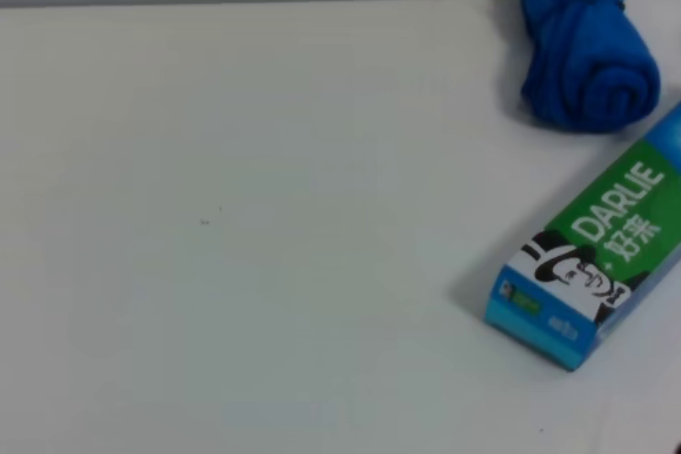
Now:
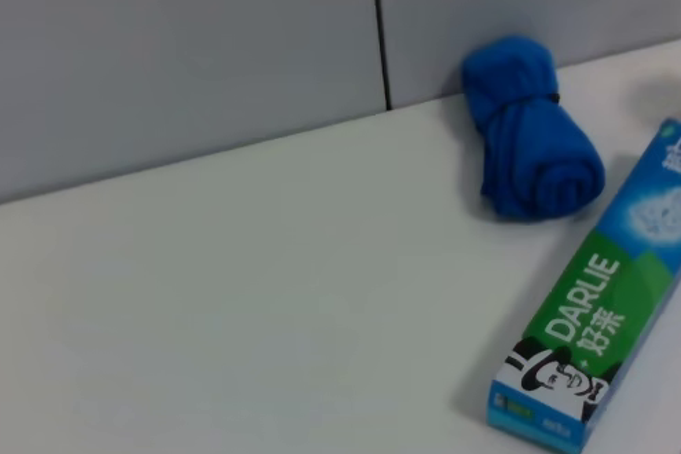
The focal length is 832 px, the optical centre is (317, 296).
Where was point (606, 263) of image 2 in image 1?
[649, 173]
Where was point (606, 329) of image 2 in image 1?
[638, 237]
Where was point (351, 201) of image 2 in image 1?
[378, 78]
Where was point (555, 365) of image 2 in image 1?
[575, 261]
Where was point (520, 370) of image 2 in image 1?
[536, 260]
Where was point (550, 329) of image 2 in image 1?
[577, 226]
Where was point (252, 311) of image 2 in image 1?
[250, 164]
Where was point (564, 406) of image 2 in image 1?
[578, 303]
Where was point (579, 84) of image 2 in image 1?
[645, 11]
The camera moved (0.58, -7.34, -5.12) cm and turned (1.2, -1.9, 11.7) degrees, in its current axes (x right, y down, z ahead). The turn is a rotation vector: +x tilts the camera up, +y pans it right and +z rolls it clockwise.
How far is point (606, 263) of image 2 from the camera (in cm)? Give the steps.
In image 1: (649, 173)
Lens distortion: small
Corrected for the turn = (649, 173) rotated by (-1.2, 1.9, -11.7) degrees = (649, 121)
Parallax in y = 121 − 263 = -142 px
Pixels from centre = 121 − 296 = -175 px
Depth = (focal length × move down − pixels from centre × move ahead) ÷ parallax = (832 × (-7.34) − (-175) × (-5.12)) ÷ (-142) = (-6106.88 − 896) ÷ (-142) = -7002.88 ÷ (-142) = 49.3 cm
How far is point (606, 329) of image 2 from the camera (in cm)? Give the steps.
In image 1: (638, 237)
Lens distortion: small
Corrected for the turn = (638, 237) rotated by (-1.2, 1.9, -11.7) degrees = (652, 186)
Parallax in y = 186 − 329 = -143 px
Pixels from centre = 186 − 296 = -110 px
Depth = (focal length × move down − pixels from centre × move ahead) ÷ parallax = (832 × (-7.34) − (-110) × (-5.12)) ÷ (-143) = (-6106.88 − 563.2) ÷ (-143) = -6670.08 ÷ (-143) = 46.6 cm
